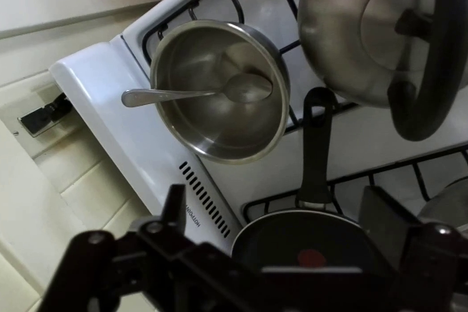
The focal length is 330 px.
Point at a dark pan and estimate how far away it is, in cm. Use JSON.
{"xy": [278, 235], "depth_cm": 52.0}
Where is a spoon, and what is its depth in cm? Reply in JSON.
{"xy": [249, 88], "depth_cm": 43.0}
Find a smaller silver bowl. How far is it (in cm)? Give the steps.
Pixel: (230, 146)
Edges: (215, 161), (223, 22)
Span in the image = sqrt((223 - 215)**2 + (161 - 22)**2) = 139 px
Physical span ~ 16.2 cm
Depth = focal length * physical span / span in the image = 330 * 16.2 / 139 = 38.5 cm
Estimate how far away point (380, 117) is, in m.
0.43
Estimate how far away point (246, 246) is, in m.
0.53
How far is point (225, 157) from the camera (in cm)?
40.5
